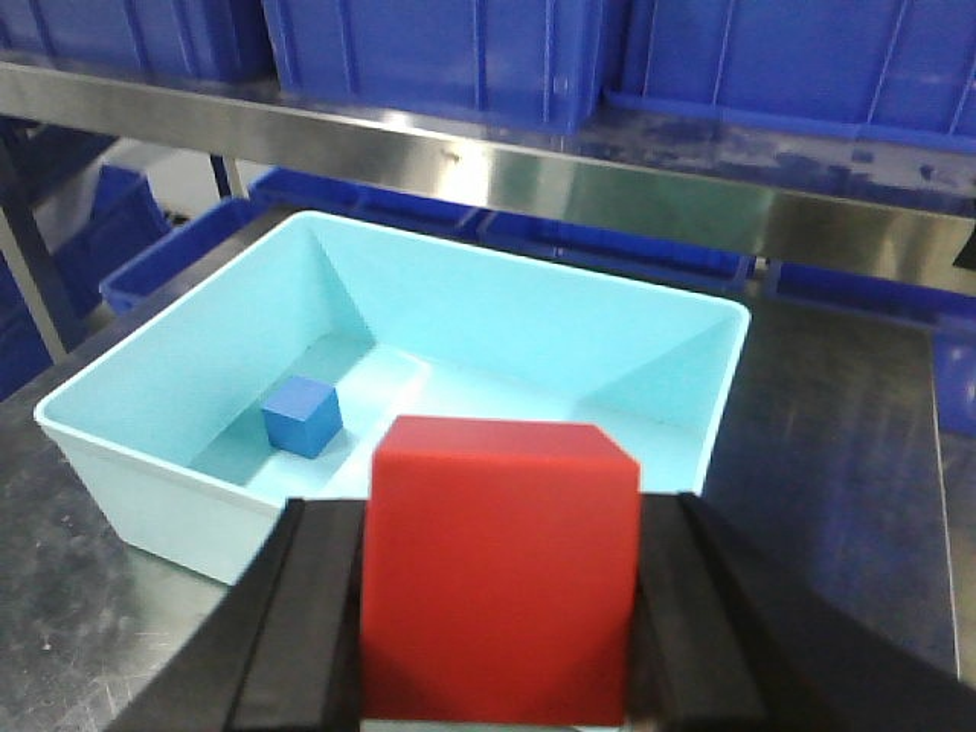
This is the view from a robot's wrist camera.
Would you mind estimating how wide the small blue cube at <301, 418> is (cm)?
5.6
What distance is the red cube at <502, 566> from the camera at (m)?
0.095
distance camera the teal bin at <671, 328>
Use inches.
18.4
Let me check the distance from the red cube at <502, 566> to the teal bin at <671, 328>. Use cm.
39.1
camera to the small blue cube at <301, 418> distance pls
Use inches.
18.4
